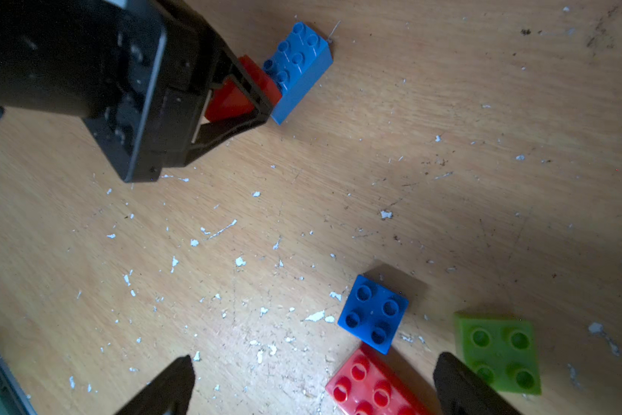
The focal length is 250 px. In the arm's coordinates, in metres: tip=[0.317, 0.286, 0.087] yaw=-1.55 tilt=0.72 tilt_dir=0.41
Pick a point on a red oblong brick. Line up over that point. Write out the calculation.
Red oblong brick: pixel (388, 403)
Where the gripper would land: (345, 329)
Offset right in the image ≈ 0.026 m
Offset up in the image ≈ -0.031 m
Image right, in the arm's axes = (cos(yaw), sin(yaw)) = (cos(-1.55), sin(-1.55)) = (0.021, -1.000)
Image up, in the arm's axes = (-sin(yaw), cos(yaw)) = (1.000, 0.021)
Move = offset right × image right + offset up × image up = 0.026 × (0.021, -1.000) + (-0.031) × (1.000, 0.021) = (-0.030, -0.027) m
Goal = tip + move = (0.317, 0.286) + (-0.030, -0.027) = (0.287, 0.259) m
Distance to move = √((-0.030)² + (-0.027)²) = 0.040 m
Lined up before the move (within 0.02 m)? 0.040 ≥ 0.02, so no
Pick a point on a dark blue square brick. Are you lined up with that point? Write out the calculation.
Dark blue square brick: pixel (372, 312)
Where the gripper would land: (345, 329)
Offset right in the image ≈ 0.019 m
Offset up in the image ≈ 0.013 m
Image right, in the arm's axes = (cos(yaw), sin(yaw)) = (cos(-1.55), sin(-1.55)) = (0.021, -1.000)
Image up, in the arm's axes = (-sin(yaw), cos(yaw)) = (1.000, 0.021)
Move = offset right × image right + offset up × image up = 0.019 × (0.021, -1.000) + 0.013 × (1.000, 0.021) = (0.013, -0.019) m
Goal = tip + move = (0.317, 0.286) + (0.013, -0.019) = (0.330, 0.267) m
Distance to move = √(0.013² + (-0.019)²) = 0.023 m
Lined up (within 0.02 m)? 0.023 ≥ 0.02, so no
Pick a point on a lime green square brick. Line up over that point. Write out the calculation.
Lime green square brick: pixel (498, 352)
Where the gripper would land: (345, 329)
Offset right in the image ≈ 0.080 m
Offset up in the image ≈ -0.002 m
Image right, in the arm's axes = (cos(yaw), sin(yaw)) = (cos(-1.55), sin(-1.55)) = (0.021, -1.000)
Image up, in the arm's axes = (-sin(yaw), cos(yaw)) = (1.000, 0.021)
Move = offset right × image right + offset up × image up = 0.080 × (0.021, -1.000) + (-0.002) × (1.000, 0.021) = (0.000, -0.080) m
Goal = tip + move = (0.317, 0.286) + (0.000, -0.080) = (0.317, 0.206) m
Distance to move = √(0.000² + (-0.080)²) = 0.080 m
Lined up before the move (within 0.02 m)? 0.080 ≥ 0.02, so no
